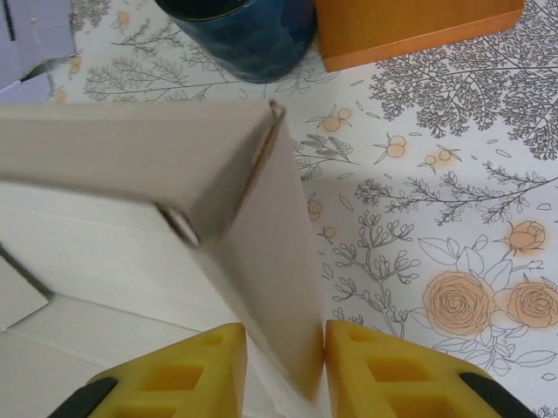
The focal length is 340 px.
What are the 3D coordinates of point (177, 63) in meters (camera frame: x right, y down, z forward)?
(-0.087, -0.122, 0.284)

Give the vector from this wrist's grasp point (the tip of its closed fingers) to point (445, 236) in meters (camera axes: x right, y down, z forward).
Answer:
(0.102, -0.018, 0.120)

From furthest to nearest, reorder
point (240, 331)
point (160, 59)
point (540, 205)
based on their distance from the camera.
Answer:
point (160, 59) > point (540, 205) > point (240, 331)

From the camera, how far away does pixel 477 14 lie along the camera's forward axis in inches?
8.01

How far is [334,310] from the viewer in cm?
22.9

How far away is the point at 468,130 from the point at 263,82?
0.15 metres

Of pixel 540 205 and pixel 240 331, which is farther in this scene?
pixel 540 205

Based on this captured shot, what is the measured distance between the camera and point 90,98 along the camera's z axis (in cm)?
30.8

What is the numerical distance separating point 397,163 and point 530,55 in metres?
0.10

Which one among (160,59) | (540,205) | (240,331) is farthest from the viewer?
(160,59)

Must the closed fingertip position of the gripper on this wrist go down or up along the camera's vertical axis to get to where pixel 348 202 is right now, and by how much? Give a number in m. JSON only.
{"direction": "up", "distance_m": 0.040}

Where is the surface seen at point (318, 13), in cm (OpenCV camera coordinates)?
(2.5, -13.4, 23.2)

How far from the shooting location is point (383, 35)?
21.9 cm

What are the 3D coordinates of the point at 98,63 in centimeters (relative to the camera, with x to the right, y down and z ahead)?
(-16.9, -13.4, 30.9)

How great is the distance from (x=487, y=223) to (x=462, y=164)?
0.130 ft

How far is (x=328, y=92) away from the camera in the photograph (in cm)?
24.4

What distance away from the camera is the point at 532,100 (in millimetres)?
206

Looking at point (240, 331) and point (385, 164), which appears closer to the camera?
point (240, 331)

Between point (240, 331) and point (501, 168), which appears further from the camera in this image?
point (501, 168)

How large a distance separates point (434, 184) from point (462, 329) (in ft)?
0.30

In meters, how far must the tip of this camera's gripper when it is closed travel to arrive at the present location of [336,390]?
0.02

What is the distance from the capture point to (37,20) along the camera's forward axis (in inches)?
12.71

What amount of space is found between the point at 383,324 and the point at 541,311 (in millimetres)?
90

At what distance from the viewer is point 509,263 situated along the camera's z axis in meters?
0.20

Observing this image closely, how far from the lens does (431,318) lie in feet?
0.69

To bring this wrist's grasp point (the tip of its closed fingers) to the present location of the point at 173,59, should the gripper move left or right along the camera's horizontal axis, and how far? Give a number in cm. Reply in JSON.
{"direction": "left", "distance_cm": 9.3}

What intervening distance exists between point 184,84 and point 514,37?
237mm
